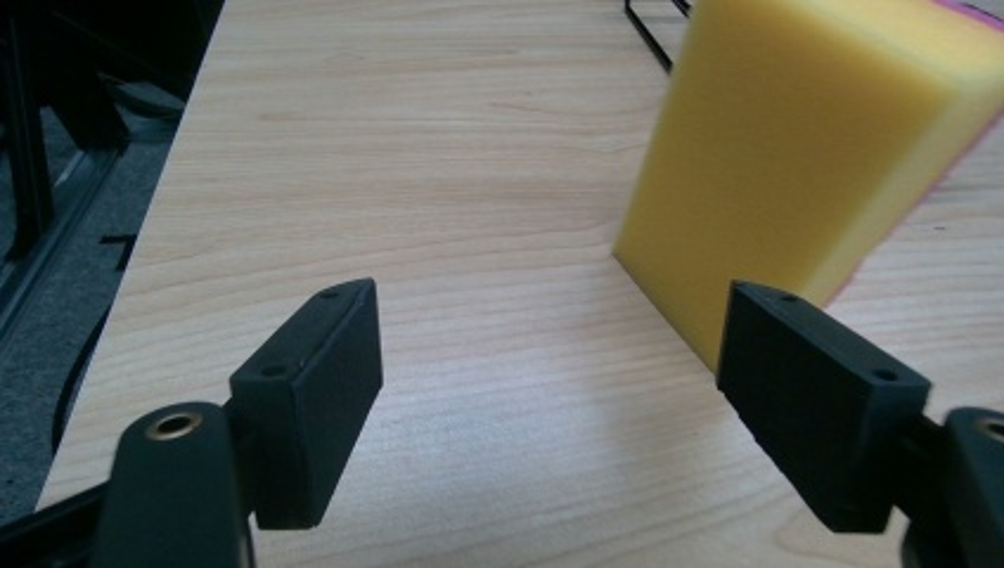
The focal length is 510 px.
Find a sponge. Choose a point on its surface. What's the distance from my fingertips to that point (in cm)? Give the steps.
Where the fingertips would meet: at (548, 313), depth ≈ 11.2 cm
Sponge: at (834, 98), depth ≈ 11.2 cm
Forward = object depth − fingertip depth = 11.2 − 11.2 = 0.0 cm
Right of the fingertips ≈ 6.3 cm
Down from the fingertips ≈ -4.7 cm
Straight-line distance = √(forward² + right² + down²) = √(0.0² + 6.3² + (-4.7)²) = 7.9 cm
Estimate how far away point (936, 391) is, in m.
0.177
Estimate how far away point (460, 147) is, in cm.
24.7
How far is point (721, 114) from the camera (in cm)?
14.0
